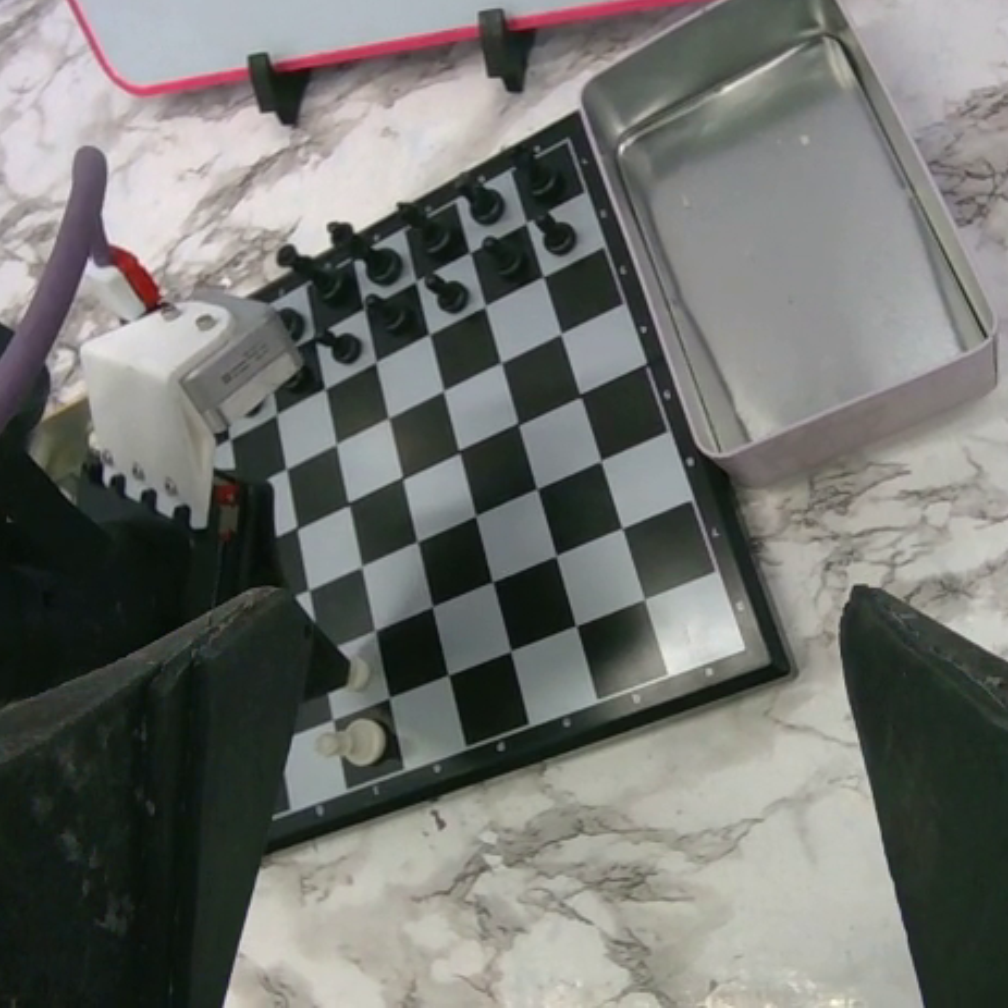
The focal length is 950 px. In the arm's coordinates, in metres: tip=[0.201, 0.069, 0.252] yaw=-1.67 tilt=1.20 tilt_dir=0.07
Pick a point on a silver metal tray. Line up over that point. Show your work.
Silver metal tray: pixel (824, 321)
Where the gripper would land: (842, 705)
Gap right in the image ≈ 0.006 m
Gap up in the image ≈ 0.155 m
Image right, in the arm's axes = (cos(yaw), sin(yaw)) = (cos(-1.67), sin(-1.67)) = (-0.099, -0.995)
Image up, in the arm's axes = (-sin(yaw), cos(yaw)) = (0.995, -0.099)
Move = gap right × image right + gap up × image up = 0.006 × (-0.099, -0.995) + 0.155 × (0.995, -0.099) = (0.154, -0.021) m
New position = tip + move = (0.201, 0.069) + (0.154, -0.021) = (0.355, 0.048) m
Distance to move = √(0.154² + (-0.021)²) = 0.155 m
Lined up before moving (within 0.02 m)? 0.155 ≥ 0.02, so no
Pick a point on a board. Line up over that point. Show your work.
Board: pixel (517, 551)
Where the gripper would land: (842, 705)
Gap right in the image ≈ -0.130 m
Gap up in the image ≈ 0.067 m
Image right, in the arm's axes = (cos(yaw), sin(yaw)) = (cos(-1.67), sin(-1.67)) = (-0.099, -0.995)
Image up, in the arm's axes = (-sin(yaw), cos(yaw)) = (0.995, -0.099)
Move = gap right × image right + gap up × image up = -0.130 × (-0.099, -0.995) + 0.067 × (0.995, -0.099) = (0.080, 0.123) m
New position = tip + move = (0.201, 0.069) + (0.080, 0.123) = (0.281, 0.192) m
Distance to move = √(0.080² + 0.123²) = 0.147 m
Lined up before moving (within 0.02 m)? 0.147 ≥ 0.02, so no
